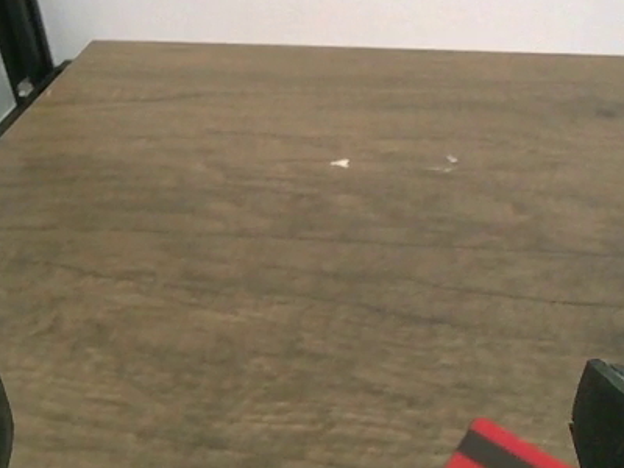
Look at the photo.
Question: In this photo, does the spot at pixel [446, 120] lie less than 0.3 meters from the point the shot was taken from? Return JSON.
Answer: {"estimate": false}

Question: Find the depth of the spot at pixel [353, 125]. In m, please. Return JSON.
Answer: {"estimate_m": 0.379}

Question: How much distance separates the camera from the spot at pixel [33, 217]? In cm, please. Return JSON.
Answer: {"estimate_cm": 31.0}

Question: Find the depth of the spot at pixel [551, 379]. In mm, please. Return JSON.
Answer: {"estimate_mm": 237}

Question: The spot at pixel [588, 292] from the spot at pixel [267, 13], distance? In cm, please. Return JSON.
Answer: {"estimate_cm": 31.3}

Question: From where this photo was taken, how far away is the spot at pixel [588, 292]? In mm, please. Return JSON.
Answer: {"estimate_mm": 270}

